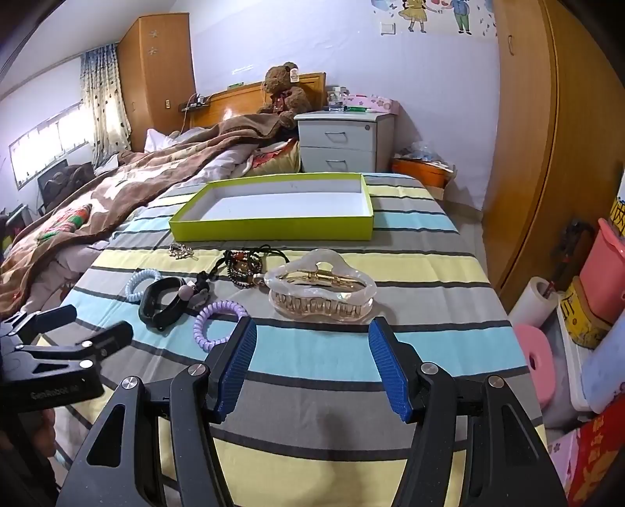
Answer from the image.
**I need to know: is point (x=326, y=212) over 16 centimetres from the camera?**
Yes.

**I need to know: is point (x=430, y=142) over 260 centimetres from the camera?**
No.

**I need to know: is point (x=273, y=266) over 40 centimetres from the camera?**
No.

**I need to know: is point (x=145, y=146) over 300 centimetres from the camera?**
No.

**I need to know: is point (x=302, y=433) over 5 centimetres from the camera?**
Yes.

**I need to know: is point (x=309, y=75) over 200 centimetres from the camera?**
No.

